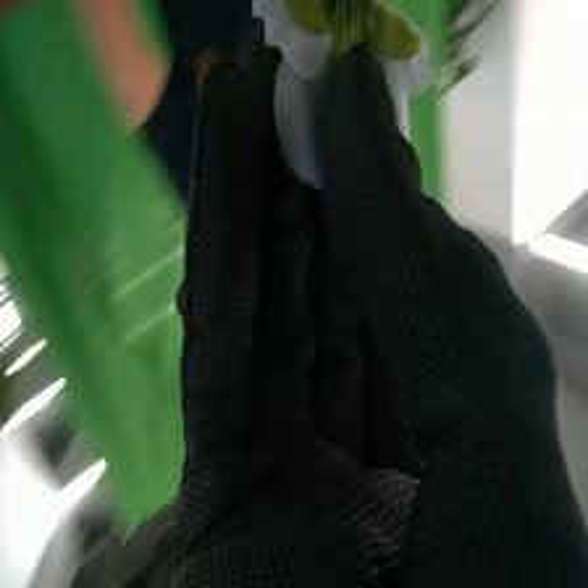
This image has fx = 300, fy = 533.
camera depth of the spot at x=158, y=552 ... 2.68m
